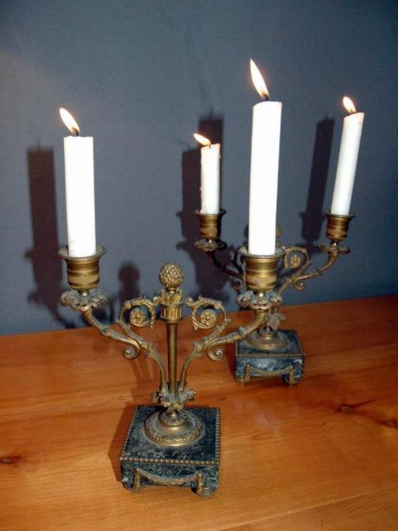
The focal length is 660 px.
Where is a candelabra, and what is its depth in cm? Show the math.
Pixel: (168, 419)
Edges: (104, 248), (199, 494)
Span in pixels = sqrt((199 - 104)**2 + (494 - 248)**2) = 264 px
True span ~ 21.1 cm
Distance from the camera = focal length * true span / span in pixels = 660 * 21.1 / 264 = 52.8 cm
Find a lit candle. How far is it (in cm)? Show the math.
Pixel: (264, 169)
Edges: (253, 61), (262, 253)
Span in pixels = sqrt((262 - 253)**2 + (253 - 61)**2) = 192 px
True span ~ 14.5 cm
Distance from the camera = focal length * true span / span in pixels = 660 * 14.5 / 192 = 49.8 cm
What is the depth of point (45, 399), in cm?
65.1
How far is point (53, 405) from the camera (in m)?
0.640
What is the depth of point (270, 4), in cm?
80.3
